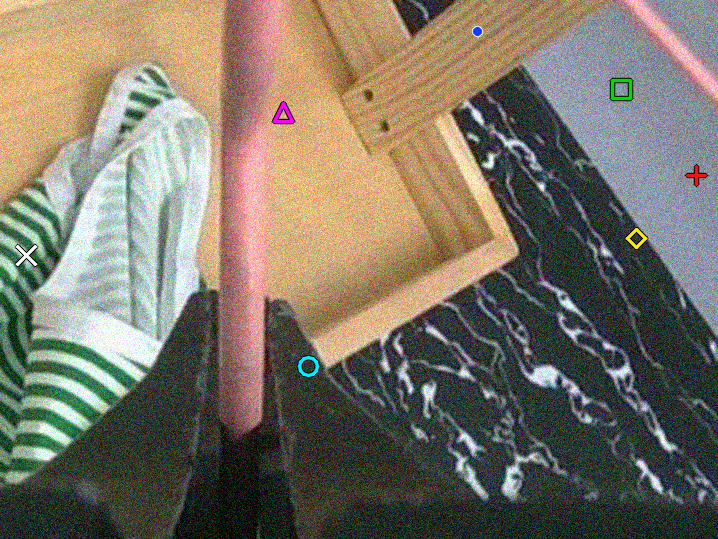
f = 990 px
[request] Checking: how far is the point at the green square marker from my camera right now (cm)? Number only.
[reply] 75.2
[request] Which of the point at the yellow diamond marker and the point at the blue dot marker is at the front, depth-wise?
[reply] point at the blue dot marker
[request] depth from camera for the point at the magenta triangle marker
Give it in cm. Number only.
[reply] 59.4
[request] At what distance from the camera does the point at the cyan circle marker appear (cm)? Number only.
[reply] 10.8
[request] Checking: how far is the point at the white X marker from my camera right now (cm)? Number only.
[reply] 44.8
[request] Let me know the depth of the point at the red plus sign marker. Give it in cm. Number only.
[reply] 75.9
